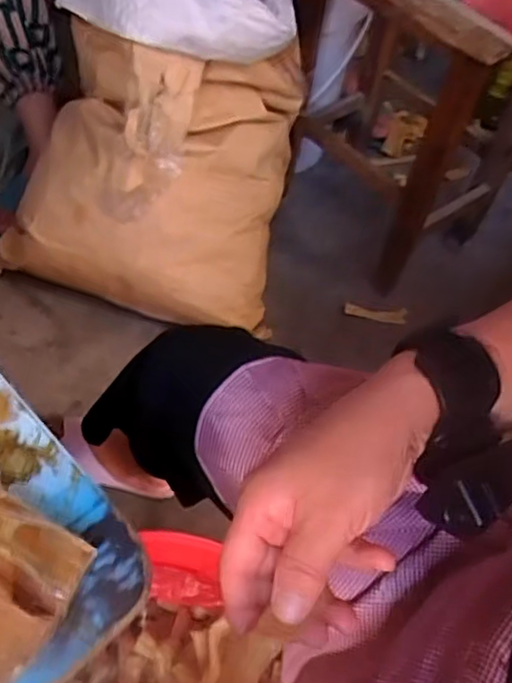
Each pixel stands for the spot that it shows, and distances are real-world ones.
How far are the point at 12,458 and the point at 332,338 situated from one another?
78.2 centimetres

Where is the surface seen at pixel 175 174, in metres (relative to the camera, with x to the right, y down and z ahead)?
(-0.116, -0.231, 0.909)

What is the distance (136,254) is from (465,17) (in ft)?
1.61

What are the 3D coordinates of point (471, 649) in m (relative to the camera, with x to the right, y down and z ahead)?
(0.106, 0.154, 0.314)

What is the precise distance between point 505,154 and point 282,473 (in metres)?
0.87

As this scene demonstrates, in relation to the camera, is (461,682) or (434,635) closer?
(461,682)

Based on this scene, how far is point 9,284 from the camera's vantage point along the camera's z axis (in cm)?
107.0

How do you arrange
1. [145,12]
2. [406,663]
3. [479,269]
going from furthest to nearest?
[479,269], [145,12], [406,663]

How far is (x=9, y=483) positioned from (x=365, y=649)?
25.6 cm

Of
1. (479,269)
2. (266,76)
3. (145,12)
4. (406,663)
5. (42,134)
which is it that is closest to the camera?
(406,663)

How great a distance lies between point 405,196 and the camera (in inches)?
36.99

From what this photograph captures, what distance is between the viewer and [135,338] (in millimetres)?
1015

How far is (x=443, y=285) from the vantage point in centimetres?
119.8

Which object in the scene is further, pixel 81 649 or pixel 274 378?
pixel 274 378

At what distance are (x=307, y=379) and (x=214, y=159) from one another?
561mm

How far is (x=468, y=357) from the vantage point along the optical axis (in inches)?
12.47

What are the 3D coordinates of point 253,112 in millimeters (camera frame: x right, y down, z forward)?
(-8, -324, 951)

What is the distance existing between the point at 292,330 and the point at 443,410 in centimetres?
76.6

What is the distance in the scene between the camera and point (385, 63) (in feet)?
3.60

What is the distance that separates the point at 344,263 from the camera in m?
1.15

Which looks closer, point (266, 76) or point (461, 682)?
point (461, 682)

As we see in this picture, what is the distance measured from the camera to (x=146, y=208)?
2.978 ft

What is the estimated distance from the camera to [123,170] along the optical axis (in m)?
0.90
